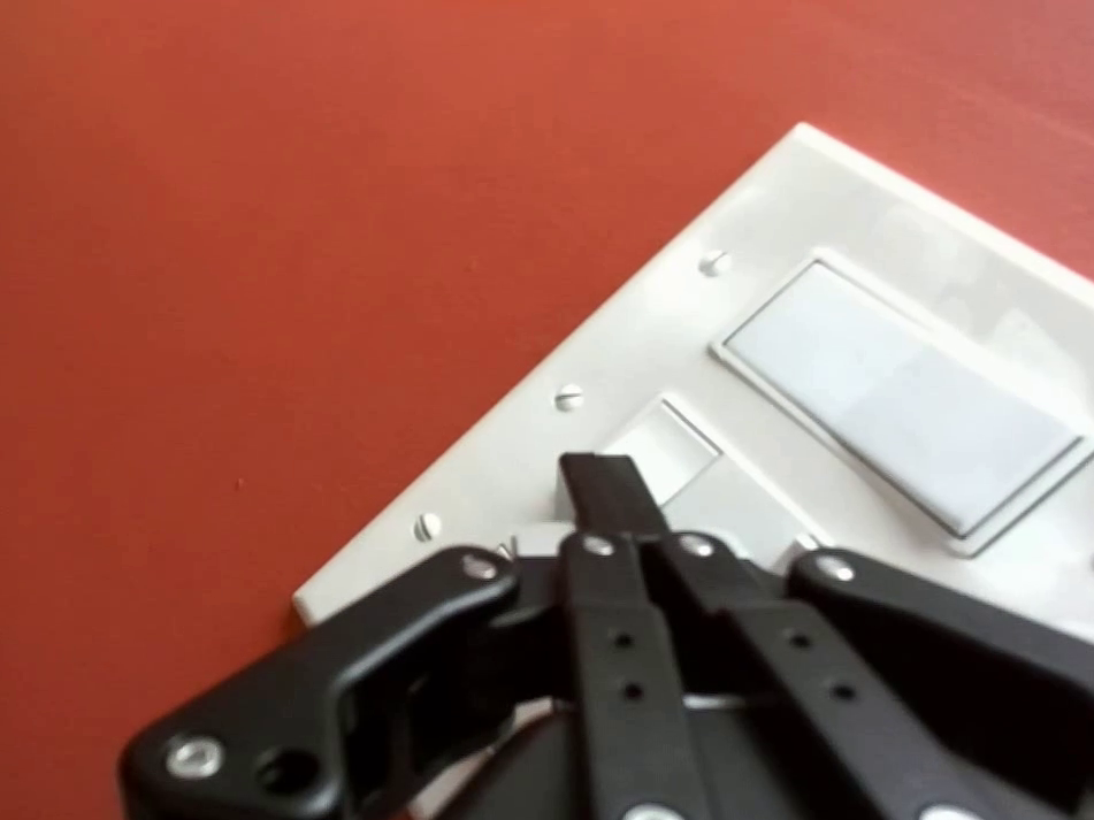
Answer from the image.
1. How wide must the gripper open to fit around the wide rocker?
3.2 centimeters
2. Longest side of the wide rocker — how long?
6.4 centimeters
3. Let me know the depth of the wall socket.
17.5 centimeters
